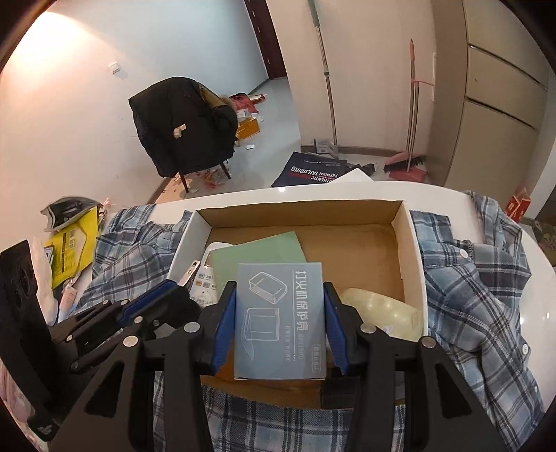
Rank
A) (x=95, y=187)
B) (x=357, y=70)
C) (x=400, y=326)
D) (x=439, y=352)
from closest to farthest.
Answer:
(x=439, y=352), (x=400, y=326), (x=357, y=70), (x=95, y=187)

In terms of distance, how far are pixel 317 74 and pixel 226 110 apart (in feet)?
1.954

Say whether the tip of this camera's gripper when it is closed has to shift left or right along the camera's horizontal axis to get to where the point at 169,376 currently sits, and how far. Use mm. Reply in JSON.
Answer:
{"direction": "left", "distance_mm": 34}

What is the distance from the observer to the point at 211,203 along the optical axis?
12.73 inches

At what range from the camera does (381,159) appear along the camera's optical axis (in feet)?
4.310

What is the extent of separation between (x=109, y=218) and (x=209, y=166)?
983 mm

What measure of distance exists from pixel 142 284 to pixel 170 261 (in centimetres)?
5.8

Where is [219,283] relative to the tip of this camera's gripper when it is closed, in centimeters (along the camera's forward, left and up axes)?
(7.2, 5.8, -1.4)

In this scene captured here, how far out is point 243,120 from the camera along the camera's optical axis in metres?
1.856

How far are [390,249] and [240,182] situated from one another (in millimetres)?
1463

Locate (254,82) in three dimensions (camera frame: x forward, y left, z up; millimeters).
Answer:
(2930, 381, 2504)

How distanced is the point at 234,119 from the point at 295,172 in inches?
21.62

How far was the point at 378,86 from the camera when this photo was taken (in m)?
0.947

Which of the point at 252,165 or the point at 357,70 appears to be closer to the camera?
the point at 357,70

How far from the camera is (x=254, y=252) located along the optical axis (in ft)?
0.727

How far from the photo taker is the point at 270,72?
3219 mm

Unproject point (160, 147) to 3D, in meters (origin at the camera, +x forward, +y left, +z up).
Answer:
(1.132, 0.735, 0.538)

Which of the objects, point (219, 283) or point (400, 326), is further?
point (219, 283)

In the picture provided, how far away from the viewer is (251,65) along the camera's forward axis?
9.029 ft

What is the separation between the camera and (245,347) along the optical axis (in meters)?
0.100

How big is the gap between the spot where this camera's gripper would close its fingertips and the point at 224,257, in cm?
10.4

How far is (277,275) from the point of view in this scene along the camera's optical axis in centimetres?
11.1

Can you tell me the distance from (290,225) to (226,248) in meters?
0.077

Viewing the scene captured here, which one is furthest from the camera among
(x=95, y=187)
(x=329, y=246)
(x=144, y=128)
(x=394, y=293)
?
(x=95, y=187)

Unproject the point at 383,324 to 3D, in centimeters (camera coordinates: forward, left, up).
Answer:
(10.7, -6.3, -5.5)

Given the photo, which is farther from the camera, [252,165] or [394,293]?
[252,165]

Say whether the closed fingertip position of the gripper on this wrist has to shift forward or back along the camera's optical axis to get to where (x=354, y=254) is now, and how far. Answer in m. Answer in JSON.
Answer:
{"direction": "forward", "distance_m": 0.079}
